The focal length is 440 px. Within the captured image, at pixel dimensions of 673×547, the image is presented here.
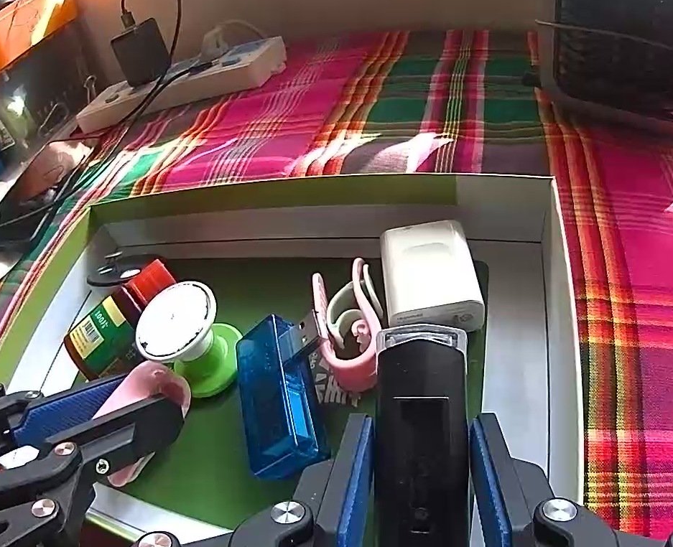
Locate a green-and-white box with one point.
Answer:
[554,295]

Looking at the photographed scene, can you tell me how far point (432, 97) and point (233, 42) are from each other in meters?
0.252

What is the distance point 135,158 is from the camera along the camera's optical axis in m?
0.341

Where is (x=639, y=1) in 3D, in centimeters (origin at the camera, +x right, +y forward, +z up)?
(15.2, 16.3, 15.5)

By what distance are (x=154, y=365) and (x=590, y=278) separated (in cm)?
17.5

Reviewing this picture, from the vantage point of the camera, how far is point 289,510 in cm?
7.7

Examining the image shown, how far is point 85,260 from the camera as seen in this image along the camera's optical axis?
227 mm

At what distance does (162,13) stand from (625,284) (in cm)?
58.8

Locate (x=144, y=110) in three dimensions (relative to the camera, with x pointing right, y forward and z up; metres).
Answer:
(-0.206, 0.411, 0.171)

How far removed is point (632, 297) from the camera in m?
0.147

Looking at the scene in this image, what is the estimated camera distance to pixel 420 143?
24.3cm

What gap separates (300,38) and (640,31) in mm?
370

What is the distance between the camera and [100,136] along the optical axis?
16.09 inches

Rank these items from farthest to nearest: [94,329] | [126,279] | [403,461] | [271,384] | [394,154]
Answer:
[394,154], [126,279], [94,329], [271,384], [403,461]

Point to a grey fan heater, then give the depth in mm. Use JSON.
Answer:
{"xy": [636, 22], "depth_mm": 172}

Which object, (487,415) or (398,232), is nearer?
(487,415)

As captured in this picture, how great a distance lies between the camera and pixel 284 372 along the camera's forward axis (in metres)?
0.137

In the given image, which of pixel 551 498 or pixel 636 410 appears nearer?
pixel 551 498

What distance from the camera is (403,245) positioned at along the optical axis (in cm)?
16.0
